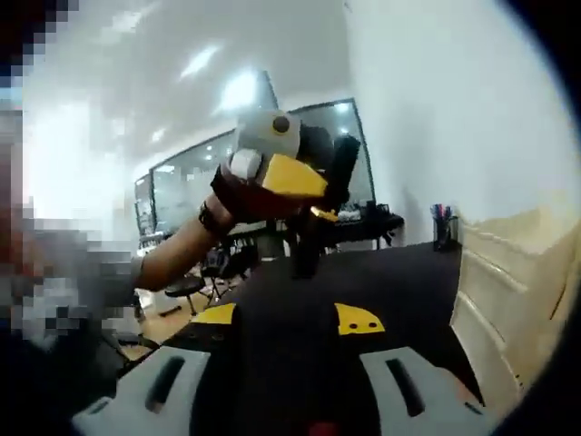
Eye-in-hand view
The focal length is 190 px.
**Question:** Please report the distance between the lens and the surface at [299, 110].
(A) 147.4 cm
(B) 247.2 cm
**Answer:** B

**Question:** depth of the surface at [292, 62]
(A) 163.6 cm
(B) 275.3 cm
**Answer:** A

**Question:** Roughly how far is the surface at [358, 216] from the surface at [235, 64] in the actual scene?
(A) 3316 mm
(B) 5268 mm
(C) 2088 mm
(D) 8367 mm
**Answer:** C

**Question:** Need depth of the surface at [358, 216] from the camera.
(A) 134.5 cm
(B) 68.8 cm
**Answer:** A

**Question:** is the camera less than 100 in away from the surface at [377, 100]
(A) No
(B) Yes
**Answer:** B

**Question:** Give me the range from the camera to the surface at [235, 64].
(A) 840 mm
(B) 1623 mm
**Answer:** B

